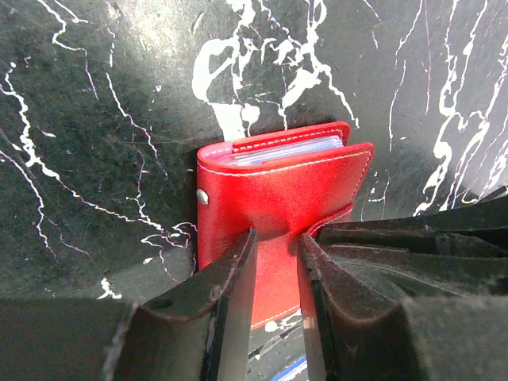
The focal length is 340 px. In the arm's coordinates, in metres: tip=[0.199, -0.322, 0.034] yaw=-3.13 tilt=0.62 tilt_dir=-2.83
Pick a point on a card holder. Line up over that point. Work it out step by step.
Card holder: pixel (282, 186)
Where the gripper would land: (270, 230)
Error right in the picture: about 0.006 m
Error up in the picture: about 0.023 m
Picture right, in the arm's axes = (cos(yaw), sin(yaw)) = (cos(-3.13), sin(-3.13)) = (-1.000, -0.012)
Picture up, in the arm's axes = (-sin(yaw), cos(yaw)) = (0.012, -1.000)
Move = error right * picture right + error up * picture up = 0.006 * (-1.000, -0.012) + 0.023 * (0.012, -1.000) = (-0.006, -0.023) m
New position = tip + move = (0.199, -0.322) + (-0.006, -0.023) = (0.193, -0.345) m
Length of the move = sqrt((-0.006)^2 + (-0.023)^2) = 0.024 m
Lined up before the move (within 0.02 m)? 0.024 >= 0.02, so no
